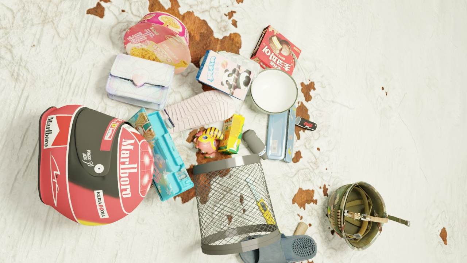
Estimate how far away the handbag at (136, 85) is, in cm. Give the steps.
Endpoints: (108, 74), (169, 89)
Actual span ≈ 16.5 cm
Apparent span = √((169 - 108)² + (89 - 74)²) = 63 px
Focal length ≈ 330 px
Distance from the camera = focal length × actual span / apparent span = 330 × 16.5 / 63 = 86.4 cm
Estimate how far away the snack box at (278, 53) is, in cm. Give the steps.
Endpoints: (256, 43), (297, 62)
Actual span ≈ 15.3 cm
Apparent span = √((297 - 256)² + (62 - 43)²) = 45 px
Distance from the camera = focal length × actual span / apparent span = 330 × 15.3 / 45 = 112.2 cm
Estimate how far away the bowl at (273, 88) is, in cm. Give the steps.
Endpoints: (250, 91), (298, 91)
Actual span ≈ 15.6 cm
Apparent span = 298 - 250 = 48 px
Distance from the camera = focal length × actual span / apparent span = 330 × 15.6 / 48 = 107.2 cm
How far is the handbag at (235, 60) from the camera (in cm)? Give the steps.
Endpoints: (201, 57), (261, 70)
Actual span ≈ 18.9 cm
Apparent span = √((261 - 201)² + (70 - 57)²) = 61 px
Distance from the camera = focal length × actual span / apparent span = 330 × 18.9 / 61 = 102.2 cm
